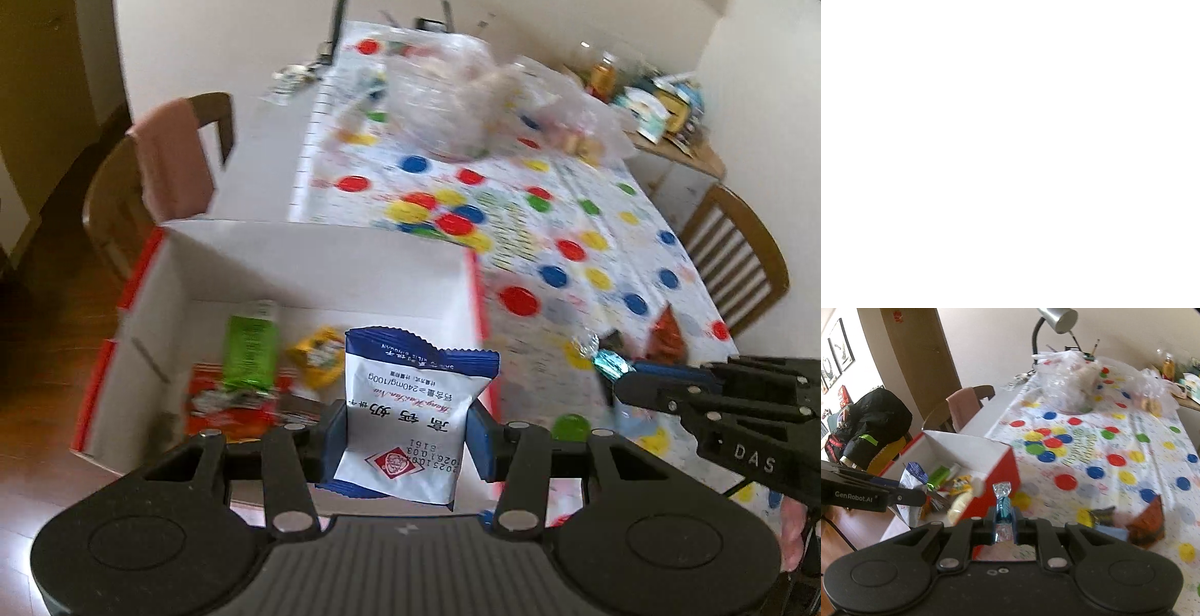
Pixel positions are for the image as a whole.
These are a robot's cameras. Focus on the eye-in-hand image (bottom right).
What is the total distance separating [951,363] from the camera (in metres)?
2.276

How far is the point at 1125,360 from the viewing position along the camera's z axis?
2.297ft

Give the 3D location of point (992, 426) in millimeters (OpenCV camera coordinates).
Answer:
(-57, -112, 572)

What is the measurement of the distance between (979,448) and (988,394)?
1.927ft

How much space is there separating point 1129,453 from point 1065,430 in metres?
0.188

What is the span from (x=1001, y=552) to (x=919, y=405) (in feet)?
6.973

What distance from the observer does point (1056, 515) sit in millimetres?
312

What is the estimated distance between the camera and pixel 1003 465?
0.303m

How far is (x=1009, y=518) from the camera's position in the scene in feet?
0.393

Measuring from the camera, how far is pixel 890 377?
57.35 inches

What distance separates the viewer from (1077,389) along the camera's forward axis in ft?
1.557

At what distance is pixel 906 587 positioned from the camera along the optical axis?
3.8cm

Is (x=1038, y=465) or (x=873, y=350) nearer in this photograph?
(x=1038, y=465)

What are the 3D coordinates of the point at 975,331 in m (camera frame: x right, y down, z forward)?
(-0.202, -0.775, 0.875)

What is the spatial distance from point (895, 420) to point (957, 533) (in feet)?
5.974

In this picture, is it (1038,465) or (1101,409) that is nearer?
(1038,465)

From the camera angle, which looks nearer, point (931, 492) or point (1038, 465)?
point (931, 492)
